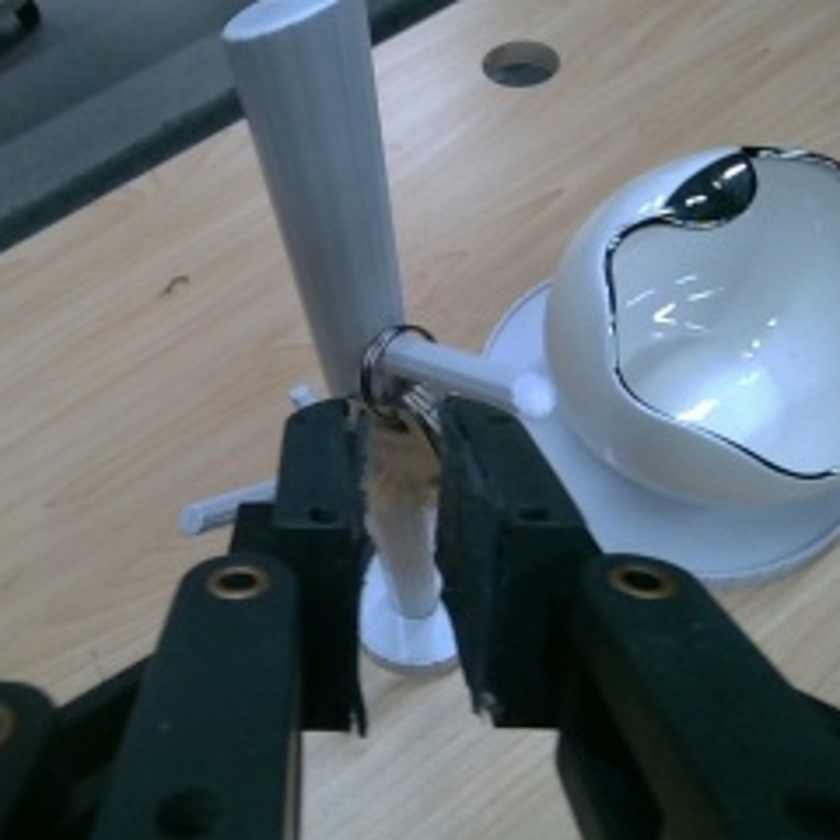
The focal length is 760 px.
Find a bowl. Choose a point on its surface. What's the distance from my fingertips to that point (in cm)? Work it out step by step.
Where the fingertips would meet: pixel (384, 470), depth ≈ 11.4 cm
Bowl: pixel (747, 302), depth ≈ 32.5 cm
Forward = object depth - fingertip depth = 32.5 - 11.4 = 21.1 cm
Right of the fingertips ≈ 17.5 cm
Down from the fingertips ≈ -5.8 cm
Straight-line distance = √(forward² + right² + down²) = √(21.1² + 17.5² + (-5.8)²) = 28.0 cm
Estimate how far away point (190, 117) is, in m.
1.445
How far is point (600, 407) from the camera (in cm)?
26.9
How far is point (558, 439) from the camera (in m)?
0.333
